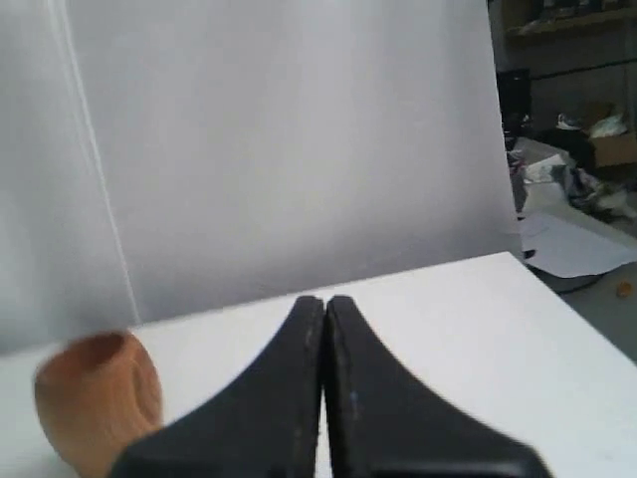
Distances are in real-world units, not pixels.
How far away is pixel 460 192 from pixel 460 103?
0.142m

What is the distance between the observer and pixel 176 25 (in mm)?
738

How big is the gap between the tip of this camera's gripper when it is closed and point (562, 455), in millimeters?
342

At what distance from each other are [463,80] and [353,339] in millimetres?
733

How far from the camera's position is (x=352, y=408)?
0.224 feet

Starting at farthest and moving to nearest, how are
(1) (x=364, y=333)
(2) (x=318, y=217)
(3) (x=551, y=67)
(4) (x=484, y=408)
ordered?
(3) (x=551, y=67) → (2) (x=318, y=217) → (4) (x=484, y=408) → (1) (x=364, y=333)

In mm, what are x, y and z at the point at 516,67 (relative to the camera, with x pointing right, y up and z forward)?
(1372, 1052, 3416)

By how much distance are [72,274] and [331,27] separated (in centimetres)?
58.1

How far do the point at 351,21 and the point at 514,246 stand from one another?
1.465ft

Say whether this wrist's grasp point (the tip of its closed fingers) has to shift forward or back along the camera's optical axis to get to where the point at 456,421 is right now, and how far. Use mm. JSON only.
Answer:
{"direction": "back", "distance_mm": 56}

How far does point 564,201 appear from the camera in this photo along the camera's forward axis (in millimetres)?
2607

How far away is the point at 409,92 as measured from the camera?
0.761 meters

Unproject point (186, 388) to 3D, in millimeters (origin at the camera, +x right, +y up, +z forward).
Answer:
(-151, -196, 570)

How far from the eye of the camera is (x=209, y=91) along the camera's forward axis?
2.511ft

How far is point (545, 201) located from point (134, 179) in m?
2.329

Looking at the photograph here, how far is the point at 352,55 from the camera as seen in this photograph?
748 mm

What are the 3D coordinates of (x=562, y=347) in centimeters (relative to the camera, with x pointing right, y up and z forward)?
(24.4, -12.7, 49.3)

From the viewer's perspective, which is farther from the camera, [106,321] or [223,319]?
[106,321]

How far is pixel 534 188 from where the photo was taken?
2588mm

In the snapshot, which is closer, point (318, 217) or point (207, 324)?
point (207, 324)

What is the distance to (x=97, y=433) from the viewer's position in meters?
0.427

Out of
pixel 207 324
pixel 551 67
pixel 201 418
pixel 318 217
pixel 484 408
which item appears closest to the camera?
pixel 201 418

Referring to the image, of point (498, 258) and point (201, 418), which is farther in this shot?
point (498, 258)

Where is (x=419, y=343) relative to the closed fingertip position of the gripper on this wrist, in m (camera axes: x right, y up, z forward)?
(0.113, -0.104, 0.430)

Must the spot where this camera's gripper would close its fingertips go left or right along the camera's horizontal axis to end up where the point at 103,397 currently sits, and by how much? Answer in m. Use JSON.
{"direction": "left", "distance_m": 0.187}

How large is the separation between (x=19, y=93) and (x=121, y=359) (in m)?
0.508

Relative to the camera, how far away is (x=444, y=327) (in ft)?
1.877
